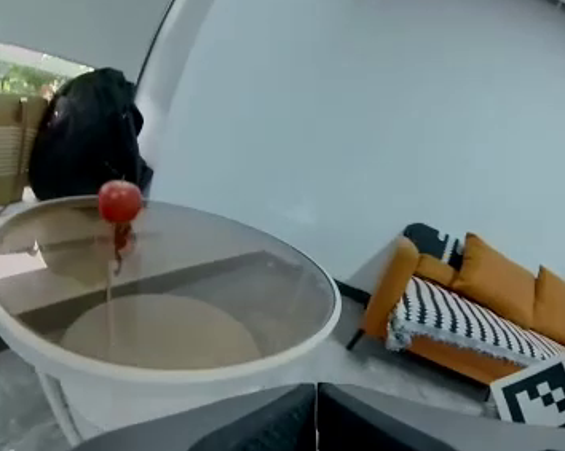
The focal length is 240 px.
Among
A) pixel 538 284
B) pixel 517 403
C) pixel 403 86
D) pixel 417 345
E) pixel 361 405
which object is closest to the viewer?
pixel 361 405

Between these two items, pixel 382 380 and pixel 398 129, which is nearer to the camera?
pixel 382 380

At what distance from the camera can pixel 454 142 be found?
1279 mm

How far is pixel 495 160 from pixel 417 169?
51.1cm

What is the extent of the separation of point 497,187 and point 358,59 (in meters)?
1.235

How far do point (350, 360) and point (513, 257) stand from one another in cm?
125.1

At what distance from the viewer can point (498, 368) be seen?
642mm

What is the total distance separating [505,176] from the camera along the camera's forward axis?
1.146 meters

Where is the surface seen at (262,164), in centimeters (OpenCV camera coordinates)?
(-11.0, -33.1, 133.0)

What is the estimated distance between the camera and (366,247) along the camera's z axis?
154.4 centimetres

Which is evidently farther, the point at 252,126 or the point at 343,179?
the point at 343,179

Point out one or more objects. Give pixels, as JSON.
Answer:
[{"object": "black bag", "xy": [90, 136]}]

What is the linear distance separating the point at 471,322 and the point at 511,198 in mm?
960

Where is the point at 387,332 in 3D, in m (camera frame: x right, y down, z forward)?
(0.397, 0.403, 0.808)

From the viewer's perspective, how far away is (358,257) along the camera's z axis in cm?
157.0

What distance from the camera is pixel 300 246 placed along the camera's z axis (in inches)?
68.32

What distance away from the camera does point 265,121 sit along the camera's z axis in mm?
1204

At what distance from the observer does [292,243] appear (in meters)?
1.756
